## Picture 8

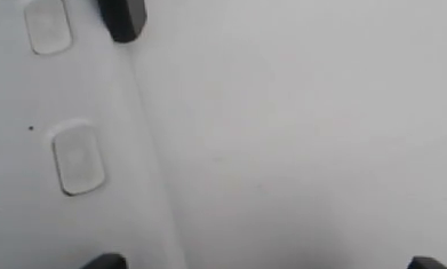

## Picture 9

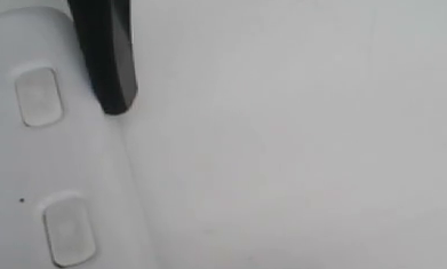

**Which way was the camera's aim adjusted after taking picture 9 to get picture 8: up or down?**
Down

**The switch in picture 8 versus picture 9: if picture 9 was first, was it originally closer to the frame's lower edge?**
Yes

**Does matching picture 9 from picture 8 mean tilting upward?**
Yes

